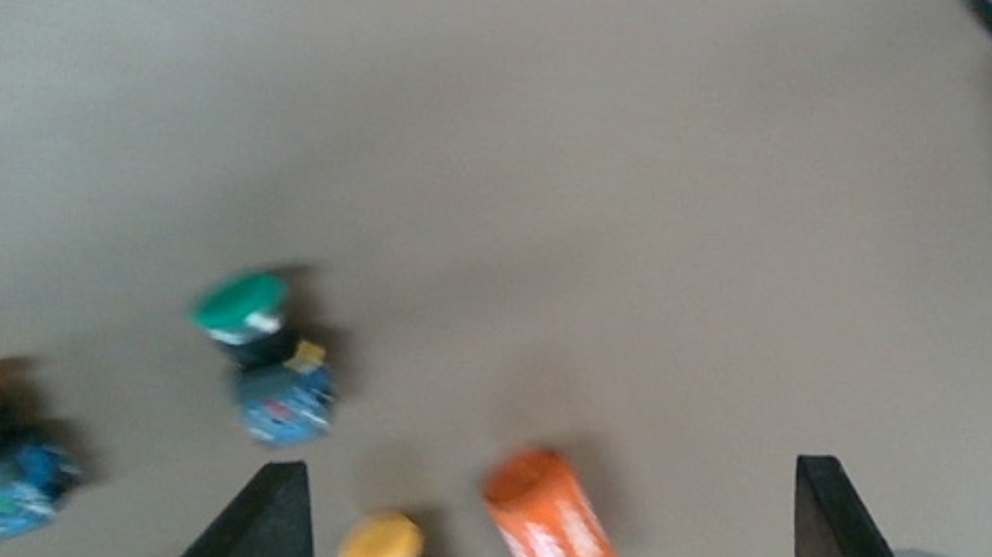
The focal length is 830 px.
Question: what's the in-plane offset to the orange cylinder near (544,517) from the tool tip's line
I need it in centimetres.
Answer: 2.2 left, 12.9 down

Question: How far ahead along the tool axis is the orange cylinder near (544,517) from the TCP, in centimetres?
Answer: 22.6

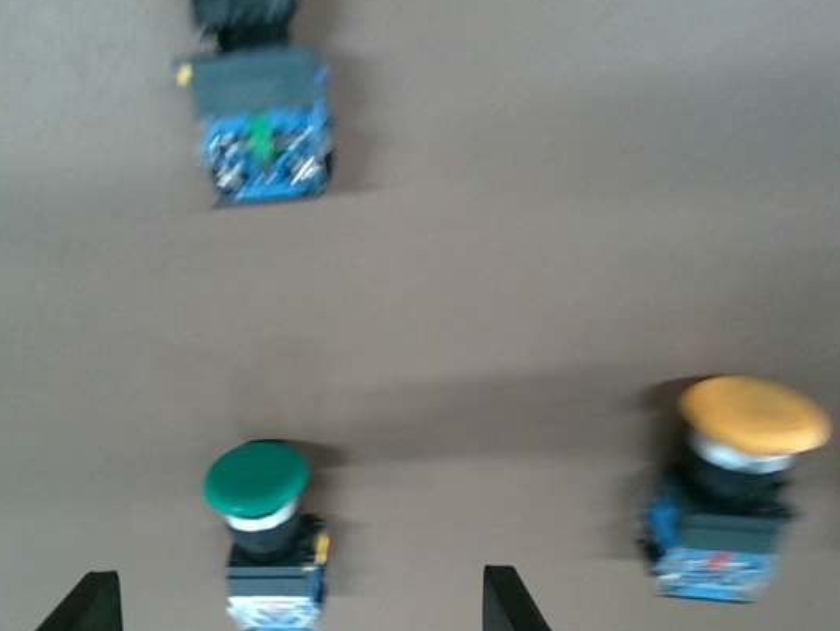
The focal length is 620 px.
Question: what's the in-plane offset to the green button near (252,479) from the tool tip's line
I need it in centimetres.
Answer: 2.4 left, 0.9 up

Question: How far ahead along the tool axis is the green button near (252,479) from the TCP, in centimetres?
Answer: 6.6

